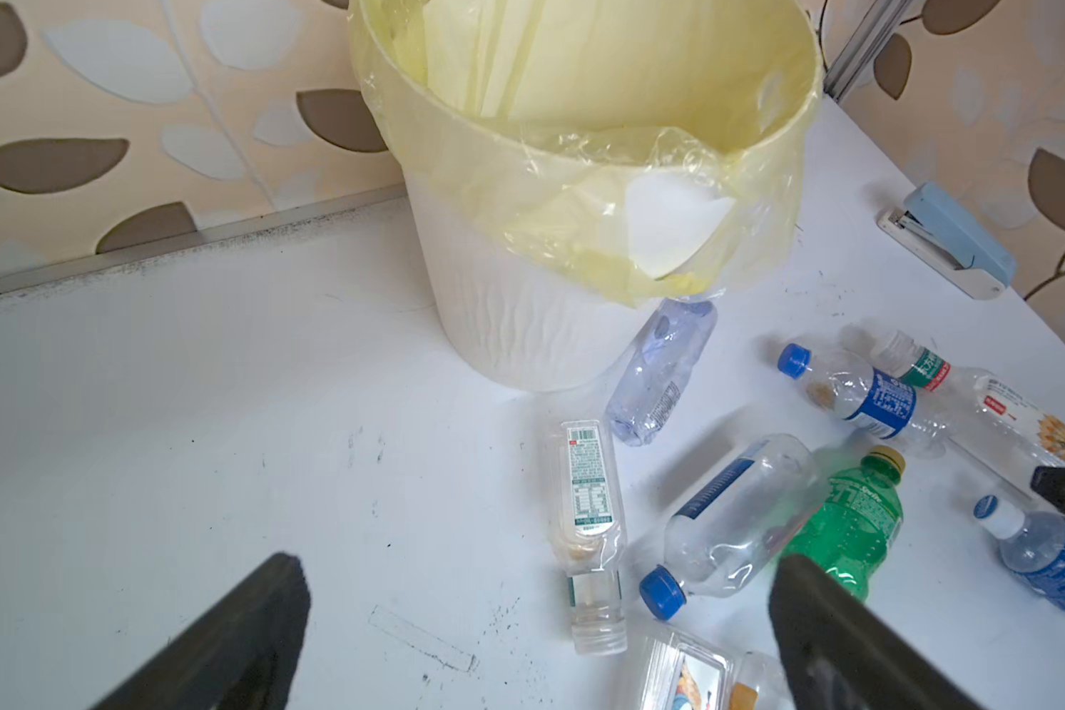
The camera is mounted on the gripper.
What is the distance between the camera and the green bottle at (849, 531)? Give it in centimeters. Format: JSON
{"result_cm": 38.4}
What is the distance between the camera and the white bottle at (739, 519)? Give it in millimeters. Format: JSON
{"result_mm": 372}
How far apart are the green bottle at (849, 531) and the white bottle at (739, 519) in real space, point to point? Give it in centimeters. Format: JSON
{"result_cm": 9.5}
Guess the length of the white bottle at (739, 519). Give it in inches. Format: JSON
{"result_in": 7.0}
